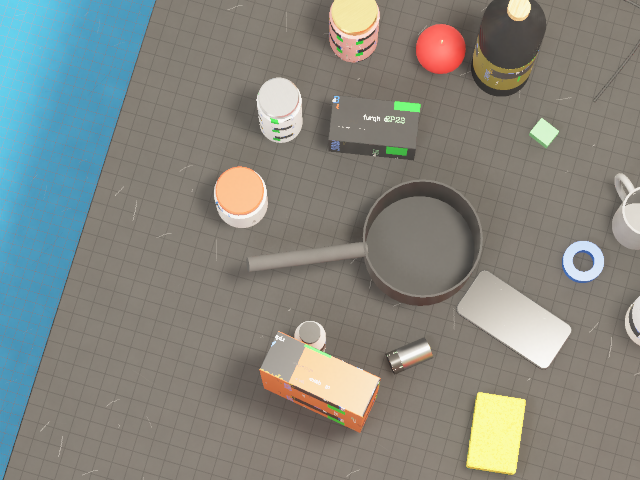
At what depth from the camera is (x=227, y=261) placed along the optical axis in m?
3.082

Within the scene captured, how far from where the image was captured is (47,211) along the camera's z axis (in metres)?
3.768

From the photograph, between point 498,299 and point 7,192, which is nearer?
point 498,299

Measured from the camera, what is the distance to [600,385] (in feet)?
9.998

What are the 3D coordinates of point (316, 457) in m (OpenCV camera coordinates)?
(-0.005, 0.312, 3.030)

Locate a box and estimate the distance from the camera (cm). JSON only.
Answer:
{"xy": [373, 127], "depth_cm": 304.1}

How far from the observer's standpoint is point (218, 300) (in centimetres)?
307.2

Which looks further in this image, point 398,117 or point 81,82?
point 81,82

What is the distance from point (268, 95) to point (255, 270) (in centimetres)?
24.7

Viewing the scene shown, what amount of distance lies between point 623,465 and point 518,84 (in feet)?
1.872

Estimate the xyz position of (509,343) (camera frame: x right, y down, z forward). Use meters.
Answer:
(0.274, 0.149, 3.051)

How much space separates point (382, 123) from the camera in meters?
3.042

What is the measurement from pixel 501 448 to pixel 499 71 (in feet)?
1.752

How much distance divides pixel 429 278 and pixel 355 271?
0.355 feet

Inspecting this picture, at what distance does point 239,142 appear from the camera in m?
3.115

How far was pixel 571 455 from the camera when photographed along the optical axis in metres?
3.029

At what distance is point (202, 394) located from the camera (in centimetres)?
304.7
